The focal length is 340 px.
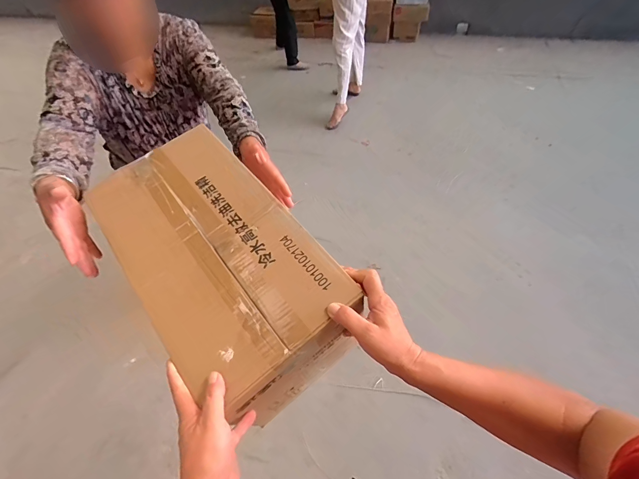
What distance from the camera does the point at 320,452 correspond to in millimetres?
1234

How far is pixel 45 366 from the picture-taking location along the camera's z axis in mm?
1447

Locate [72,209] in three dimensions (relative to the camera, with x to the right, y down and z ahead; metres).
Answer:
(-0.396, -0.049, 0.539)

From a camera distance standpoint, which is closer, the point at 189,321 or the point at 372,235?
the point at 189,321

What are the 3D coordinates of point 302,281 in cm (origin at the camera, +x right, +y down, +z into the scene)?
(-2.1, 5.5, 43.6)

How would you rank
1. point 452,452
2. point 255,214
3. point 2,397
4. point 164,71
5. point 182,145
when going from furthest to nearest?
point 2,397, point 452,452, point 164,71, point 182,145, point 255,214

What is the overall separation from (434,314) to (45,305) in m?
2.154

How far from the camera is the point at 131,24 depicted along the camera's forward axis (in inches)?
29.36

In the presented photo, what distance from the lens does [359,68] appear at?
2559 mm

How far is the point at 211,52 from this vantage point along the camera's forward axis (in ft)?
2.635

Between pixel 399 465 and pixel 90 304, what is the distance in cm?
145.1

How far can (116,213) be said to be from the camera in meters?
0.507

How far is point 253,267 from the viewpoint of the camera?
0.453 metres

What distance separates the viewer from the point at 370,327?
15.14 inches

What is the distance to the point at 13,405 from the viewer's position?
4.510 ft

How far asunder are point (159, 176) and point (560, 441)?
0.624 meters

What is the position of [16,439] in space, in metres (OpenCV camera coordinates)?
(-1.193, 0.787, 1.323)

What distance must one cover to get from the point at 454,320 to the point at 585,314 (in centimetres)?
52.3

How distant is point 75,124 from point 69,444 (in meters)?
1.315

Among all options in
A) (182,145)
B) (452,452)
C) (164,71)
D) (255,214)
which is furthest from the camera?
(452,452)

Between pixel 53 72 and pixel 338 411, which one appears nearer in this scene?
pixel 53 72

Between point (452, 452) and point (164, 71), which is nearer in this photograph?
point (164, 71)

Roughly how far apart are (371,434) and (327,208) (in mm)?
1090
